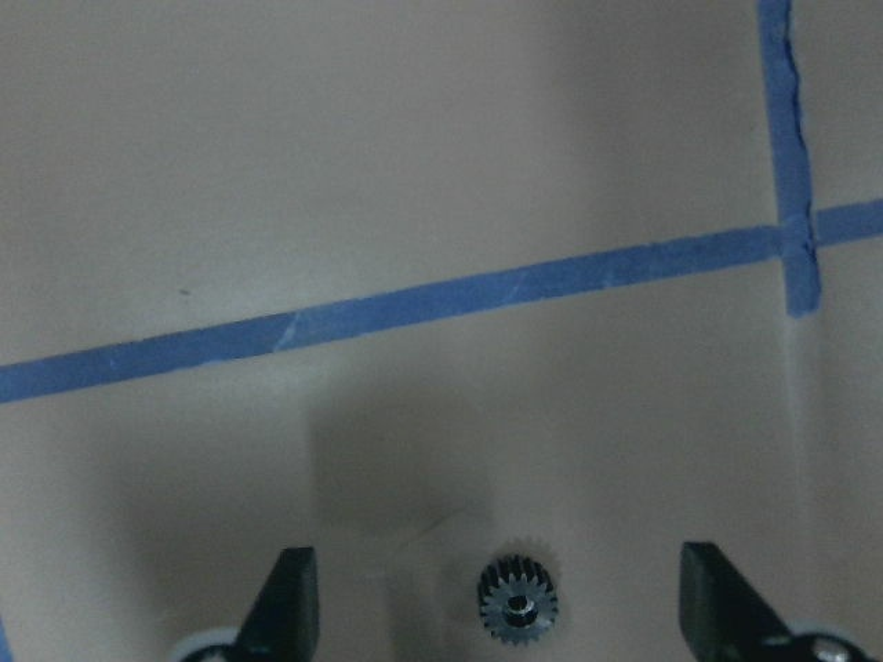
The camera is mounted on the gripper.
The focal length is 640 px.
For the TCP to reach the small dark toothed bearing gear @ x=516, y=602, what translation is needed in the TCP frame? I need it in centimeters.
0.8 right, 2.0 down and 1.8 forward
